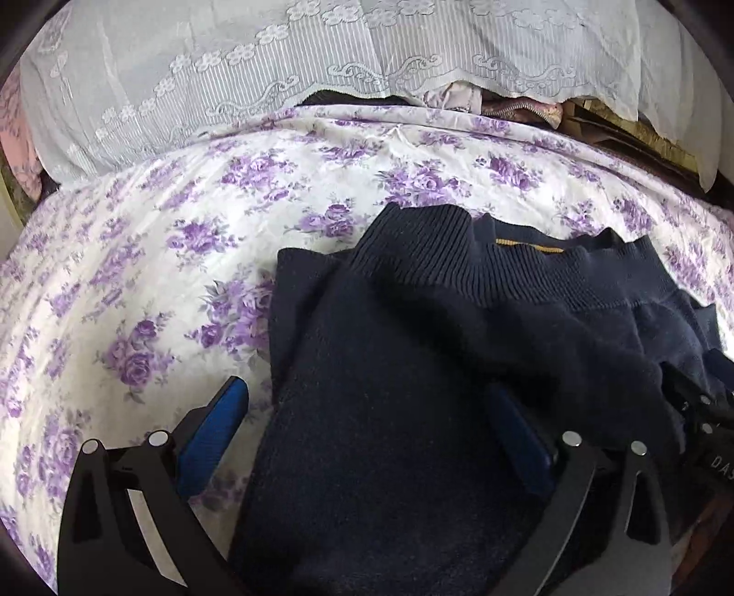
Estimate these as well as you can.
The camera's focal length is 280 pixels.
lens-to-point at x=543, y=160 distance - 21.7cm
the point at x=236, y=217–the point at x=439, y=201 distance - 16.0cm
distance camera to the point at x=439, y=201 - 20.6cm
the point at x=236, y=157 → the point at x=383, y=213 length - 20.2cm
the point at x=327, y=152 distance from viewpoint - 24.8cm
